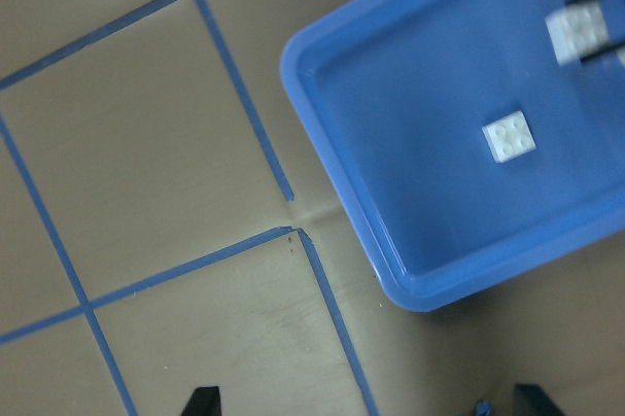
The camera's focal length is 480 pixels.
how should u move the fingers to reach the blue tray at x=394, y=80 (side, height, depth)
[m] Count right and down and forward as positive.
[0.046, -0.156, 0.302]
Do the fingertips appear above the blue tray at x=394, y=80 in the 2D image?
no
